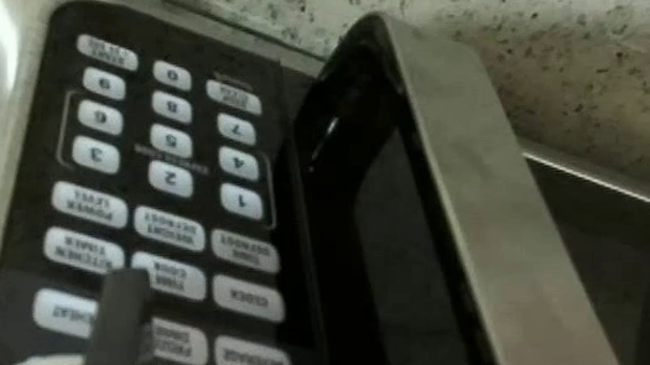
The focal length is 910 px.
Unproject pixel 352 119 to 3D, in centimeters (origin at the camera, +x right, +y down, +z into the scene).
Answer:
(0.7, -1.6, 23.9)

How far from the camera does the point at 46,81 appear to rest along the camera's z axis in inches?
8.27

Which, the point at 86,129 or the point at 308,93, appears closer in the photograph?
the point at 86,129

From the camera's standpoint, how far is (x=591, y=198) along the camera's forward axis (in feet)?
1.089

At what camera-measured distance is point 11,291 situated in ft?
0.524

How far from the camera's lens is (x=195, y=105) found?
9.21 inches

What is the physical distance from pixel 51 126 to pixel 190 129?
38mm

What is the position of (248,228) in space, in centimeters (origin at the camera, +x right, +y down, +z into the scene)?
(-1.8, 1.0, 20.6)

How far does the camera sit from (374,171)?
222mm

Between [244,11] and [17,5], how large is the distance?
100 mm

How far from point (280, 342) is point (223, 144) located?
0.062m

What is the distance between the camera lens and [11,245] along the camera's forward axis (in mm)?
168

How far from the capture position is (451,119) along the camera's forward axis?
222mm

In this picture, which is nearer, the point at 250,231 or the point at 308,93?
the point at 250,231

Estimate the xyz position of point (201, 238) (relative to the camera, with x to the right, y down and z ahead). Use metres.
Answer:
(-0.027, 0.012, 0.196)

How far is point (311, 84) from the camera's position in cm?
26.6

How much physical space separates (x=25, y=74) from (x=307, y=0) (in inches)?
5.16

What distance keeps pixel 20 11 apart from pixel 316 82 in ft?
0.282

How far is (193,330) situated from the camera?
175 mm

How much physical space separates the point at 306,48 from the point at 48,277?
0.589 ft
